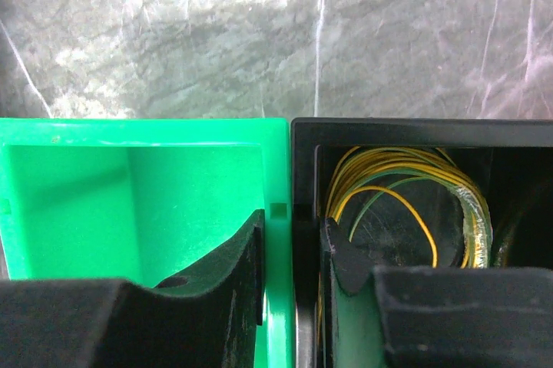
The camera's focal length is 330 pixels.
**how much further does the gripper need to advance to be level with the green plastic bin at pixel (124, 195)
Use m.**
0.041 meters

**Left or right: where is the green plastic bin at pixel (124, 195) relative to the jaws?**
Left

